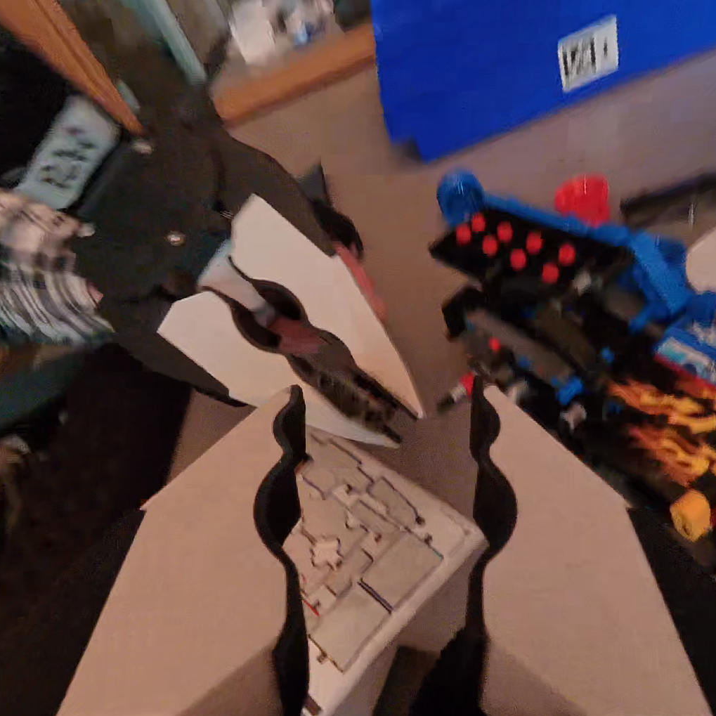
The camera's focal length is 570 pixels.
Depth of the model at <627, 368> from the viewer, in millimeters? 192 mm
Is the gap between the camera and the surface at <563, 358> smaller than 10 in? Yep
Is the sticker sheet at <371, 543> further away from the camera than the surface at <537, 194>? Nope
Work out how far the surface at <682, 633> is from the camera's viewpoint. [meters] 0.065 m
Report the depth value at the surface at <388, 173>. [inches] 20.2 in
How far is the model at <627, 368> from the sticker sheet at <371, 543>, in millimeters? 137 mm
